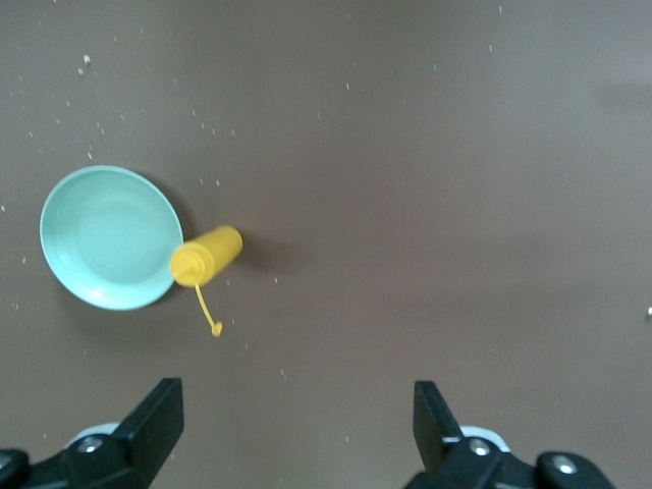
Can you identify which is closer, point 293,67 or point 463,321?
point 293,67

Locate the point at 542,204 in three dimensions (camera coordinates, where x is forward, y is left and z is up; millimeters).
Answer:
(533, -291, 57)

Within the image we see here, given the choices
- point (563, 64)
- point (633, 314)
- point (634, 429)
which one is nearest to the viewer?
point (563, 64)

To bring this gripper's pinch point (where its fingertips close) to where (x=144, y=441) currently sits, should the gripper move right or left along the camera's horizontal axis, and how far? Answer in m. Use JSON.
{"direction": "left", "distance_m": 0.044}

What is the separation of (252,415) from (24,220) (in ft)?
1.436

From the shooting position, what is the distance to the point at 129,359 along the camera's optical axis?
1.961 feet

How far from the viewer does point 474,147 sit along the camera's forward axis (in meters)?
0.520

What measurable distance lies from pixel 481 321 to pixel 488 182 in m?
0.199

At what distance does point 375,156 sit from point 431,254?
0.156 m

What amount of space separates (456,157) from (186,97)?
366 millimetres

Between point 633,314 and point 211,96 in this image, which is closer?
point 211,96

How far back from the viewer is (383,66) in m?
0.502

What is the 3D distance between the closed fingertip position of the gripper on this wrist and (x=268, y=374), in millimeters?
460

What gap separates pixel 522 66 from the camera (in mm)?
498

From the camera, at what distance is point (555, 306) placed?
562 mm

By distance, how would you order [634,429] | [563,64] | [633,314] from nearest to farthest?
[563,64], [633,314], [634,429]

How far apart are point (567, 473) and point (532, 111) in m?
0.519

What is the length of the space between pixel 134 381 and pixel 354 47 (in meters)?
0.579

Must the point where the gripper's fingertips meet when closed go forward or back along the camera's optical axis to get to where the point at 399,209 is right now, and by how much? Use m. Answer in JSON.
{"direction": "forward", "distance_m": 0.375}

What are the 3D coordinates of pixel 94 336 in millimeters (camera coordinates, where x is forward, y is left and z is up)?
(592, 355, -137)

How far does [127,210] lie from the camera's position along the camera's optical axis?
1.784 feet

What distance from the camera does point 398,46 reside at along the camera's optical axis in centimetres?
49.7

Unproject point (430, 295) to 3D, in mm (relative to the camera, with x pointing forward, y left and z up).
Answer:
(563, -145, -71)

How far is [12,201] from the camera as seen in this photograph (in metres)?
0.552

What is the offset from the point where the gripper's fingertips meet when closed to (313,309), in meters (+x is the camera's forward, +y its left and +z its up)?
(0.409, 0.012, -0.031)

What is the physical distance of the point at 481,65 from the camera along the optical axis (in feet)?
1.638

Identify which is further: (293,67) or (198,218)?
(198,218)
